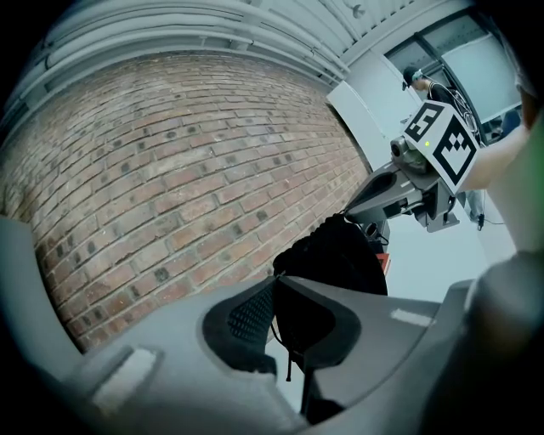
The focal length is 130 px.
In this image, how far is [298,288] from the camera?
0.276 ft

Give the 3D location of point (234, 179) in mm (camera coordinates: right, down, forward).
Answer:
(-138, -124, 427)

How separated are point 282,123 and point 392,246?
32.48 inches

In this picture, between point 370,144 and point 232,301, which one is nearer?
point 232,301

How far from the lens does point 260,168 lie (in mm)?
489

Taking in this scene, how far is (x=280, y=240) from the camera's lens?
18.46 inches

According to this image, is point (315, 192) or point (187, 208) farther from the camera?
point (315, 192)

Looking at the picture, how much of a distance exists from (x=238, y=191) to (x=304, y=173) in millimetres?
355

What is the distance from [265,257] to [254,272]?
6.3 cm

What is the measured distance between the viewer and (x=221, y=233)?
0.373 meters

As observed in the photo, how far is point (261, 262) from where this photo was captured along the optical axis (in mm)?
415

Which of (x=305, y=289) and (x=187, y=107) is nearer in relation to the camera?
(x=305, y=289)

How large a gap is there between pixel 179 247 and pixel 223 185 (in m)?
0.232

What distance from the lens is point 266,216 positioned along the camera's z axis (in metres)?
0.461

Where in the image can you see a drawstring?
(289, 367)

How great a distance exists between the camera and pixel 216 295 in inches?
2.77

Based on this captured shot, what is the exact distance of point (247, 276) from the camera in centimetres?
38.2

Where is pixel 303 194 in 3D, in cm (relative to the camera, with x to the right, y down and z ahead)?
(13.3, -9.3, 57.5)
